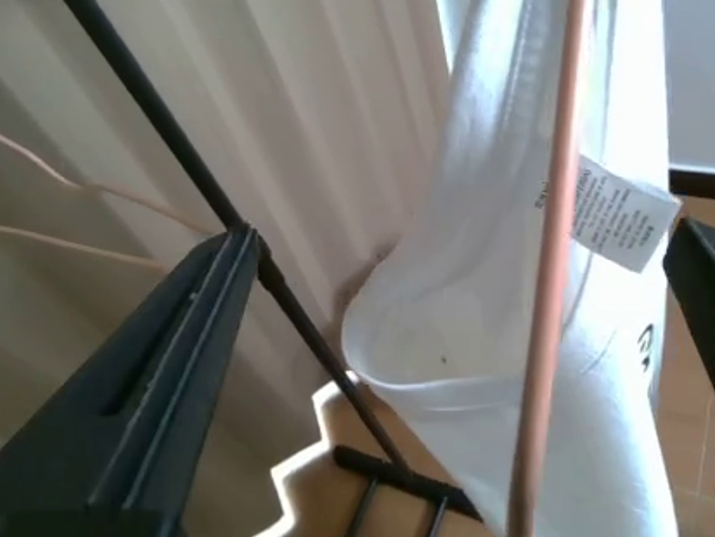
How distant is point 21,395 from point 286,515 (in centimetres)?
73.2

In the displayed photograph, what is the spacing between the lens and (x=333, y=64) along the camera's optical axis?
1.196 metres

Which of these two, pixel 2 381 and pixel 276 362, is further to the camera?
pixel 276 362

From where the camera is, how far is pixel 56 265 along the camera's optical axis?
80.2cm

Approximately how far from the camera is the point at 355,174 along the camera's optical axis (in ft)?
4.470

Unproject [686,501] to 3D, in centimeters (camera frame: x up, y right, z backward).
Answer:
(-46.1, 64.8, -103.9)

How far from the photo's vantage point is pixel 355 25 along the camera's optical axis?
48.39 inches

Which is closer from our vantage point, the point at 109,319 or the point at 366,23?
the point at 109,319

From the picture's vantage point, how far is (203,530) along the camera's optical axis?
1168mm

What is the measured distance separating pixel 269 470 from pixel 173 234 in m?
0.643

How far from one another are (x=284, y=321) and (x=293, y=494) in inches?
17.62

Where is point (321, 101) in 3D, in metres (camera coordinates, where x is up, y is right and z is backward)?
(0.349, -0.073, -1.191)

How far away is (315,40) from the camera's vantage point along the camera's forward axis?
1132 millimetres

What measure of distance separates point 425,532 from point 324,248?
664mm

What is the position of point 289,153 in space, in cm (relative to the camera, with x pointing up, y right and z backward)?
(23.1, -13.1, -114.8)

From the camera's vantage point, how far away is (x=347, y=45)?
1.223 metres

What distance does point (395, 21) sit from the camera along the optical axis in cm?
135.8

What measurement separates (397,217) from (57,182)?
0.938m

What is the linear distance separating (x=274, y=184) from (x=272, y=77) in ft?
0.658

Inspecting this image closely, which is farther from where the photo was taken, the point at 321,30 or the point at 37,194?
the point at 321,30

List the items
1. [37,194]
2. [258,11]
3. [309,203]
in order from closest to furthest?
[37,194] < [258,11] < [309,203]

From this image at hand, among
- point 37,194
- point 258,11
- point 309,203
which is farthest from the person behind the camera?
point 309,203

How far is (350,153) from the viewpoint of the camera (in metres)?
1.323
